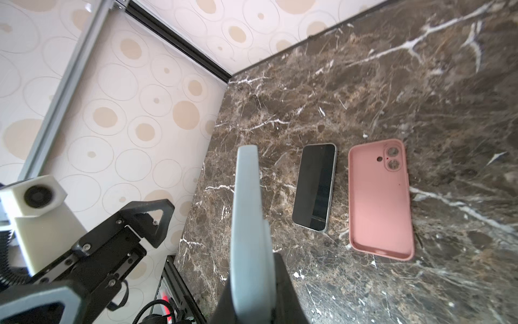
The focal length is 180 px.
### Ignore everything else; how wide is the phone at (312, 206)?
Around 2.7 inches, I'd say.

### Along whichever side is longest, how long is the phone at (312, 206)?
I make the phone at (312, 206) about 5.7 inches.

